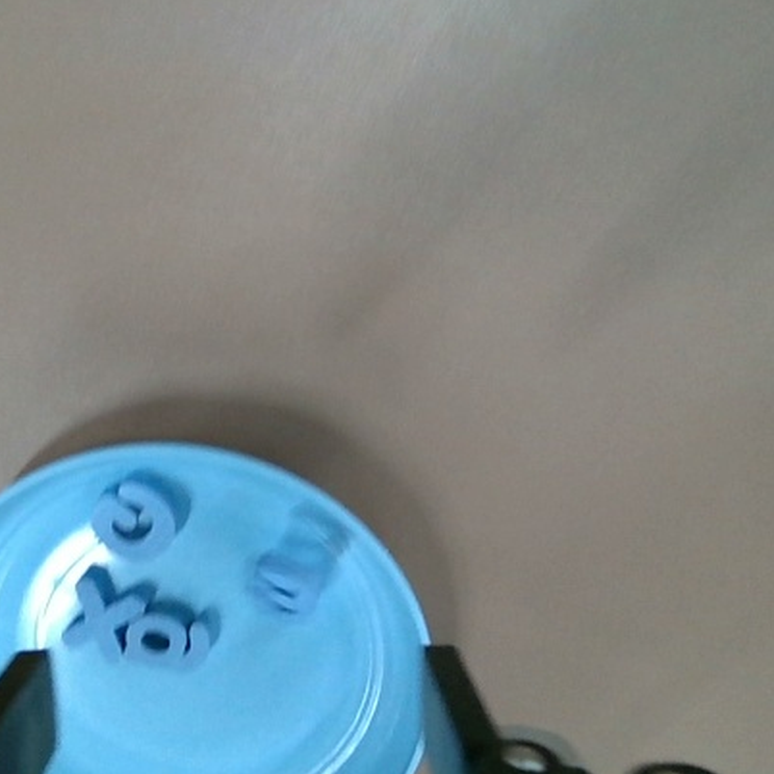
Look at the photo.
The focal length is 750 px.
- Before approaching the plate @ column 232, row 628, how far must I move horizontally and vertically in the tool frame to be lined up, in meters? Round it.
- Left 0.01 meters, down 0.05 meters
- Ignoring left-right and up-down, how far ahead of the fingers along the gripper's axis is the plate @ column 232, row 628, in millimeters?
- Around 132 millimeters
